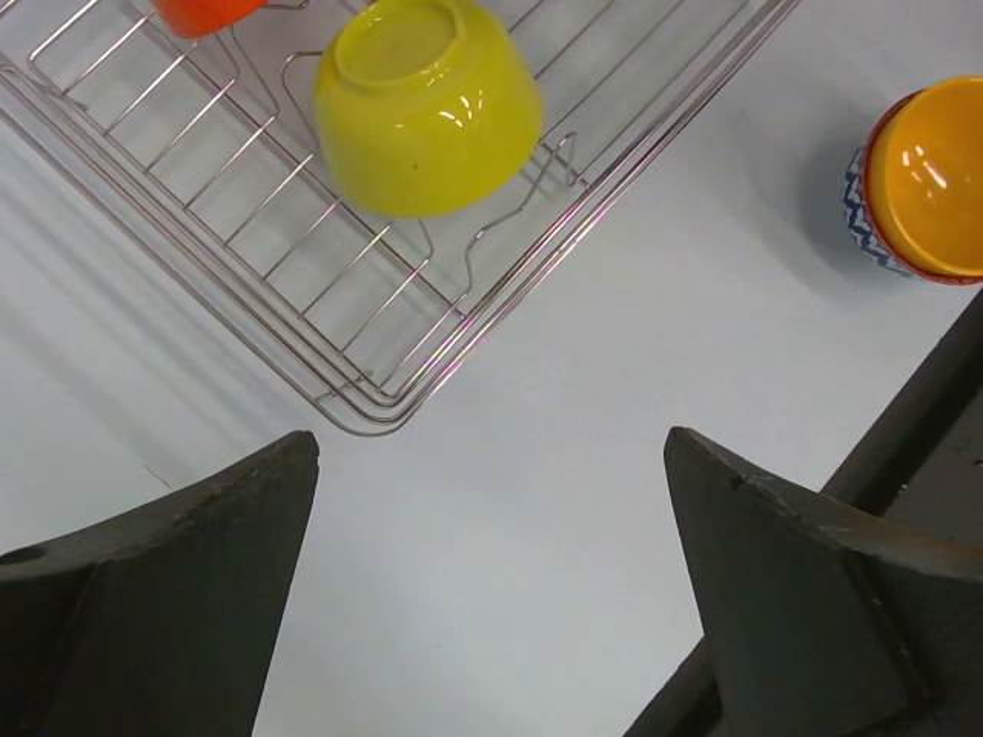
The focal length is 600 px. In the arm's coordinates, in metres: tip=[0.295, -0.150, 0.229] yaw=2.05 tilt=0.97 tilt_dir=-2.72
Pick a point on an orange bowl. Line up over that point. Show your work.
Orange bowl: pixel (930, 177)
Where the gripper would land: (465, 432)
Offset right in the image ≈ 0.281 m
Offset up in the image ≈ 0.150 m
Image right, in the arm's axes = (cos(yaw), sin(yaw)) = (cos(2.05), sin(2.05)) = (-0.461, 0.887)
Image up, in the arm's axes = (-sin(yaw), cos(yaw)) = (-0.887, -0.461)
Move = offset right * image right + offset up * image up = 0.281 * (-0.461, 0.887) + 0.150 * (-0.887, -0.461) = (-0.263, 0.180) m
Target = tip + move = (0.295, -0.150) + (-0.263, 0.180) = (0.032, 0.030) m
Length of the move = sqrt((-0.263)^2 + 0.180^2) = 0.319 m
Lined up to begin with (within 0.02 m)? 0.319 >= 0.02, so no
